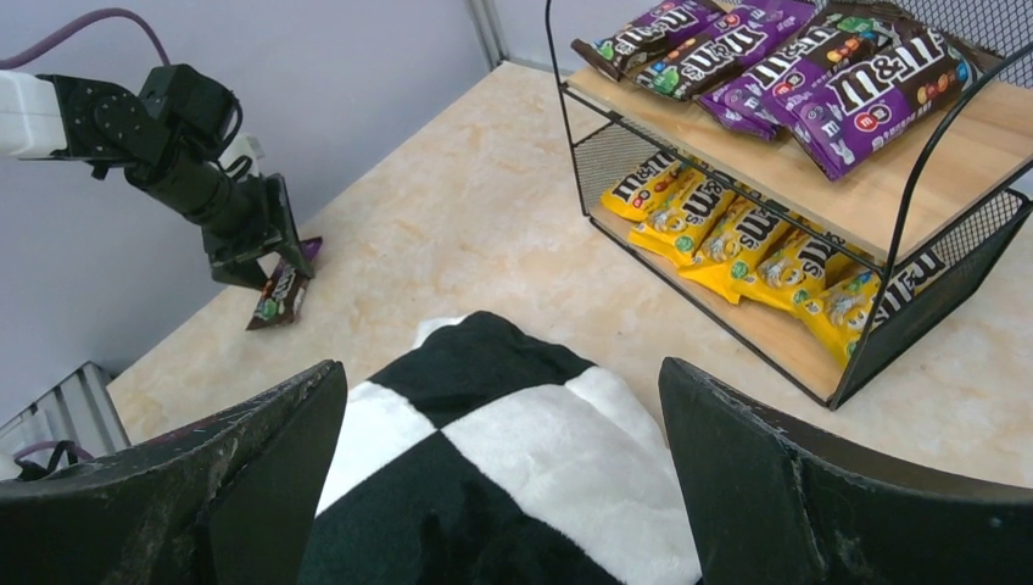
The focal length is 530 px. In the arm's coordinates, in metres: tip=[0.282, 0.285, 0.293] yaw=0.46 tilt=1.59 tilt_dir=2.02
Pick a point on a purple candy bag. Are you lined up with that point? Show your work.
Purple candy bag: pixel (669, 24)
Where the gripper would land, going straight down: (575, 511)
Error right in the picture ≈ 0.110 m
Error up in the picture ≈ 0.342 m
Picture right, in the arm's axes = (cos(yaw), sin(yaw)) = (cos(0.46), sin(0.46)) = (0.896, 0.444)
Picture up, in the arm's axes = (-sin(yaw), cos(yaw)) = (-0.444, 0.896)
Move = error right × picture right + error up × picture up = 0.110 × (0.896, 0.444) + 0.342 × (-0.444, 0.896) = (-0.053, 0.355) m
New position = tip + move = (0.282, 0.285) + (-0.053, 0.355) = (0.229, 0.640) m
Length of the move = √((-0.053)² + 0.355²) = 0.359 m
Lined up (within 0.02 m)? 0.359 ≥ 0.02, so no
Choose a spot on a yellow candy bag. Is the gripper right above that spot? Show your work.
Yellow candy bag: pixel (647, 188)
Where the gripper would land, going straight down: (575, 511)
Error right in the picture ≈ 0.082 m
Error up in the picture ≈ 0.343 m
Picture right, in the arm's axes = (cos(yaw), sin(yaw)) = (cos(0.46), sin(0.46)) = (0.896, 0.444)
Picture up, in the arm's axes = (-sin(yaw), cos(yaw)) = (-0.444, 0.896)
Move = error right × picture right + error up × picture up = 0.082 × (0.896, 0.444) + 0.343 × (-0.444, 0.896) = (-0.079, 0.344) m
New position = tip + move = (0.282, 0.285) + (-0.079, 0.344) = (0.203, 0.629) m
Length of the move = √((-0.079)² + 0.344²) = 0.353 m
Lined up (within 0.02 m)? 0.353 ≥ 0.02, so no
